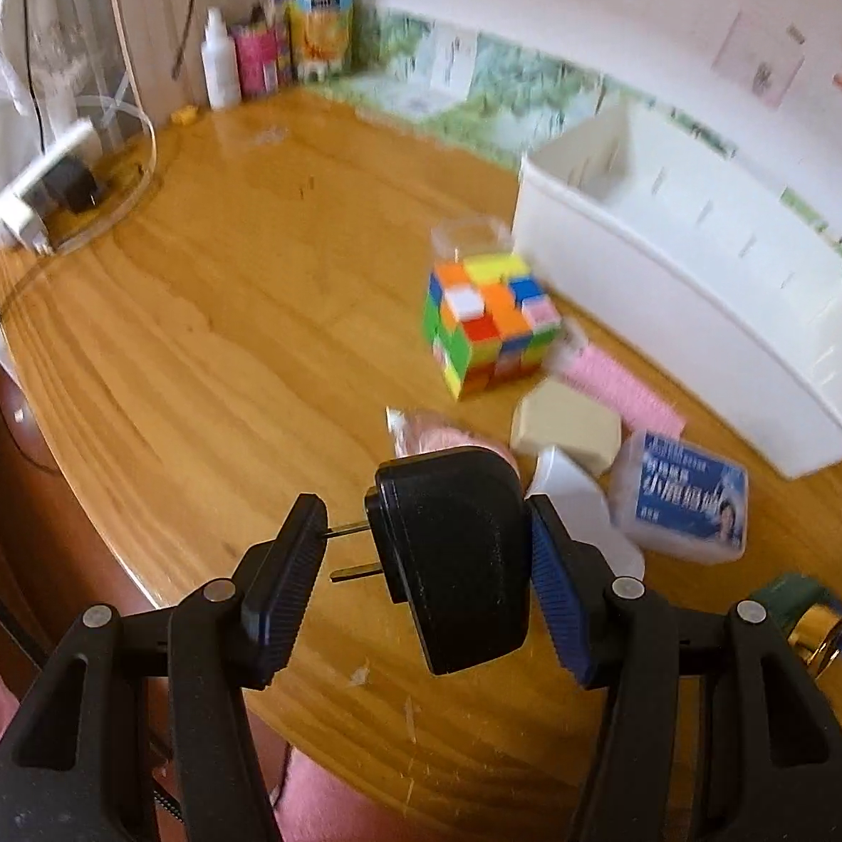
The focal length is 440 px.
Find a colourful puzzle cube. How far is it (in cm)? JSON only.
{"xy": [491, 325], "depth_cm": 21.4}
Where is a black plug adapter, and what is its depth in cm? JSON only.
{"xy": [448, 518], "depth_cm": 10.1}
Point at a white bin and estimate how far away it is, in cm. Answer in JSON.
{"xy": [598, 232], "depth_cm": 23.4}
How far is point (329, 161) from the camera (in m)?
0.363
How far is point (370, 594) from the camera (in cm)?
19.9
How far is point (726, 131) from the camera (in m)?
0.287
